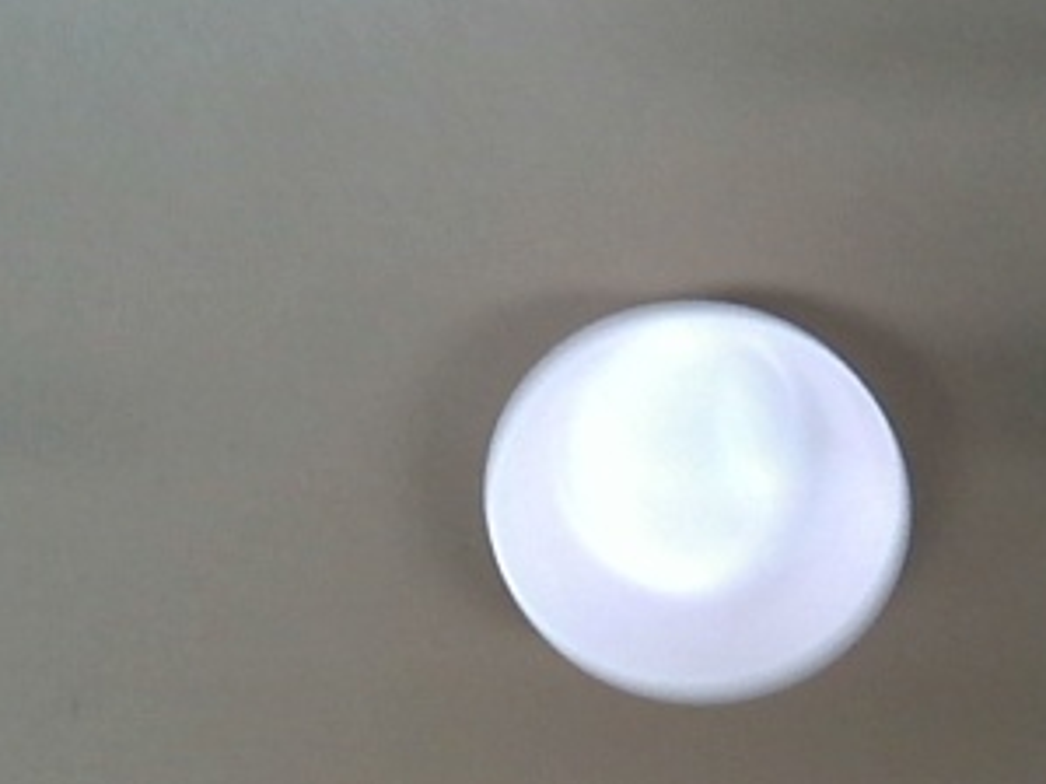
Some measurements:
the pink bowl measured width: 0.127 meters
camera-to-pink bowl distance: 0.427 meters
